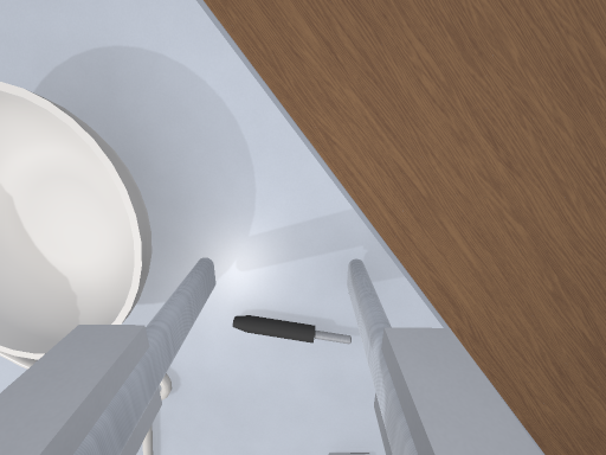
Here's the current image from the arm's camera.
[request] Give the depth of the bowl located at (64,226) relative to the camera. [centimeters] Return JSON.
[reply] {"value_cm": 13.7}
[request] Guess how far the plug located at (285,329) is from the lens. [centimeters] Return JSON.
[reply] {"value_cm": 13.4}
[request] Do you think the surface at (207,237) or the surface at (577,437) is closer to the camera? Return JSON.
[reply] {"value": "surface at (207,237)"}
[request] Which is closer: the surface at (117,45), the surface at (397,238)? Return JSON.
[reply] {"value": "surface at (117,45)"}
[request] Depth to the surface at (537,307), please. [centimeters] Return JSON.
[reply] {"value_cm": 101.2}
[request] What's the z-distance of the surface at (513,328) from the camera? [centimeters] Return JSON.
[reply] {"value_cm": 103.9}
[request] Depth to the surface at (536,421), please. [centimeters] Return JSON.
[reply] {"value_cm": 111.4}
